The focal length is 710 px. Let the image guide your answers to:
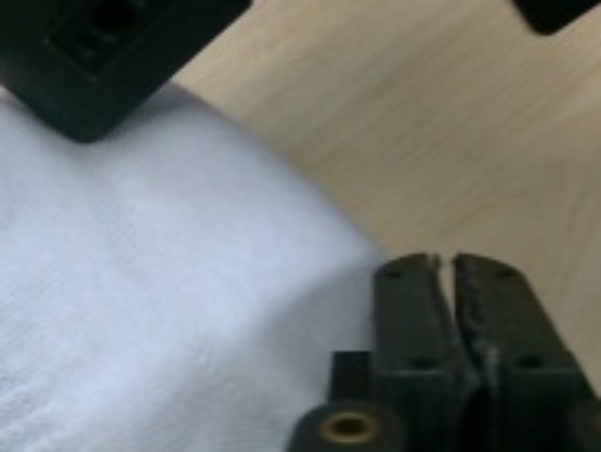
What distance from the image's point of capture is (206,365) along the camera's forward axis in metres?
0.098

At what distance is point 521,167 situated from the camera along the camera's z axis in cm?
17.7

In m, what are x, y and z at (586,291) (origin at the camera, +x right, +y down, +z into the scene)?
(0.070, 0.016, 0.165)

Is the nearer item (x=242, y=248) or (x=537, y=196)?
(x=242, y=248)

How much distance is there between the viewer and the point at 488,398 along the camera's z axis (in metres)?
0.076

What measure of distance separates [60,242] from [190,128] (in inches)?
1.24

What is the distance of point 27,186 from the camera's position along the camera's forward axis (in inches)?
3.95

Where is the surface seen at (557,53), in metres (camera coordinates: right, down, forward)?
(0.075, -0.051, 0.202)

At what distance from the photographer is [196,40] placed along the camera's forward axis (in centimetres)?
10.1

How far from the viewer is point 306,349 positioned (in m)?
0.104

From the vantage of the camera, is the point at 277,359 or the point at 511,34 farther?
the point at 511,34

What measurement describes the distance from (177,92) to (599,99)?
0.131 m

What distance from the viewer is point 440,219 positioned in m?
0.161

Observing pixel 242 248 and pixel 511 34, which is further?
pixel 511 34

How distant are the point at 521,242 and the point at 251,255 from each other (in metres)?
0.082

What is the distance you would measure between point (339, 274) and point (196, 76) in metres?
0.070

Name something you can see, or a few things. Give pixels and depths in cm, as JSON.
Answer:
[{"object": "cloth", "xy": [24, 346], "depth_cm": 9.1}]

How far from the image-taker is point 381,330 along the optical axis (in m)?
0.083
